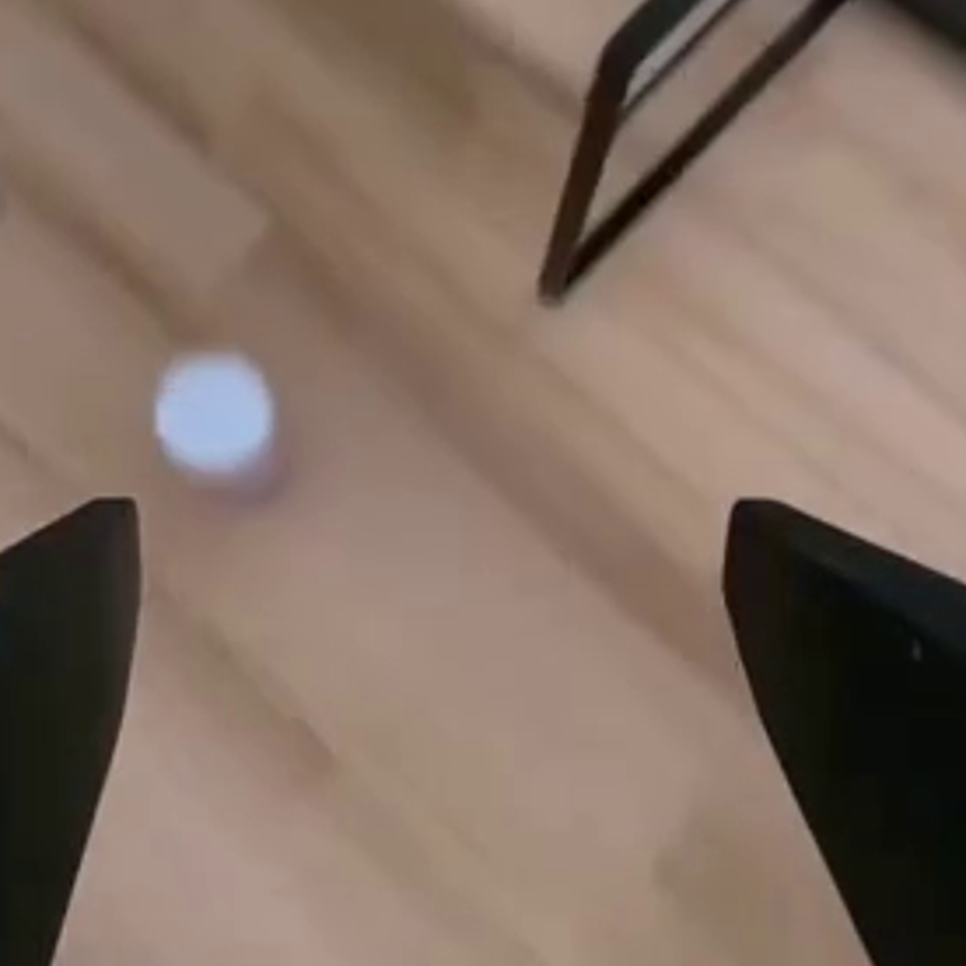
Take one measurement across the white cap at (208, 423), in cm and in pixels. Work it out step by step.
Physical size ≈ 4.1 cm
Endpoints: (152, 423), (278, 423)
Size in the image = 278 - 152 = 126 px
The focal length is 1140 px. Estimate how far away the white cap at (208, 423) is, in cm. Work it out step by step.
Distance from the camera = focal length · physical size / size in the image = 1140 · 4.1 / 126 = 37.1 cm
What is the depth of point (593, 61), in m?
0.324
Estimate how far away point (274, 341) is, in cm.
46.0
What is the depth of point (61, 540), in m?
0.094
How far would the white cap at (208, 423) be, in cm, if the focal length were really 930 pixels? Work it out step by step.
Distance from the camera = focal length · physical size / size in the image = 930 · 4.1 / 126 = 30.3 cm
